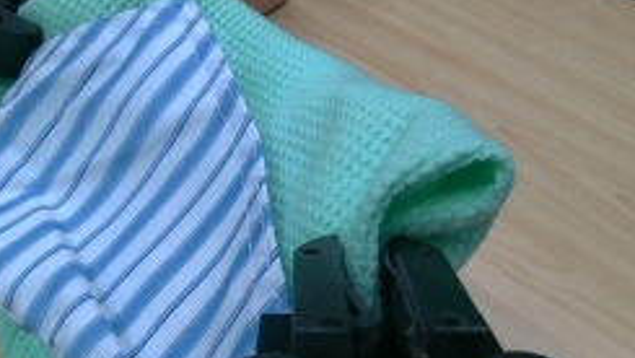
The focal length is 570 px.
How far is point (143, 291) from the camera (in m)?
0.133
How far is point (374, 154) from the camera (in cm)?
11.2
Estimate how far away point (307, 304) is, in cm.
8.3
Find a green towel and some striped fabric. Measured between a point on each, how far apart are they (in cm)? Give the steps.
Green towel: at (387, 169), depth ≈ 10.3 cm
Striped fabric: at (92, 211), depth ≈ 14.9 cm
Difference in the image plane ≈ 7.3 cm
Depth difference = 14.9 − 10.3 = 4.6 cm
Total distance = √(difference in the image plane² + depth difference²) = √(7.3² + 4.6²) = 8.6 cm
